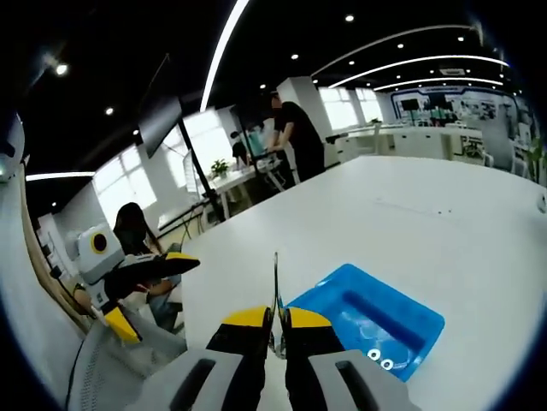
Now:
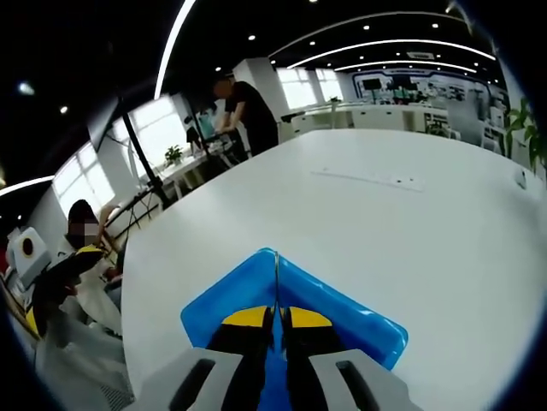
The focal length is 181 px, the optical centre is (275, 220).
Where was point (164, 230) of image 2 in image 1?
[226, 241]
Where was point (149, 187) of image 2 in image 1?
[206, 198]
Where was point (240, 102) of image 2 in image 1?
[289, 122]
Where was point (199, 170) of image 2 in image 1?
[245, 185]
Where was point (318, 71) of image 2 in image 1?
[358, 91]
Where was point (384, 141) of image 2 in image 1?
[426, 171]
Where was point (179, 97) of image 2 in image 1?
[226, 111]
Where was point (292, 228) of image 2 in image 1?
[355, 249]
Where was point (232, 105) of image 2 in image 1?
[280, 125]
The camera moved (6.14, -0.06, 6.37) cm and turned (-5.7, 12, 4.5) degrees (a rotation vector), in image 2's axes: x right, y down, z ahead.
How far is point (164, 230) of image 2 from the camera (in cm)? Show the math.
In image 1: (226, 241)
Lens distortion: too large to triangulate
Estimated depth ~ 47.0 cm
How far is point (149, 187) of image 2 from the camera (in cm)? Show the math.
In image 1: (206, 198)
Lens distortion: too large to triangulate
Estimated depth ~ 72.0 cm
